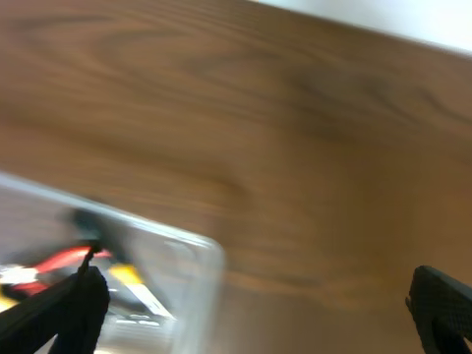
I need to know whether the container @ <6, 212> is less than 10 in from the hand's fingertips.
No.
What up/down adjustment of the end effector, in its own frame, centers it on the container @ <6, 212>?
Down: 4.0 in.
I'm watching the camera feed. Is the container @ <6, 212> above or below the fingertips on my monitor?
Above.
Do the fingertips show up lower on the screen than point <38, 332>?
No.
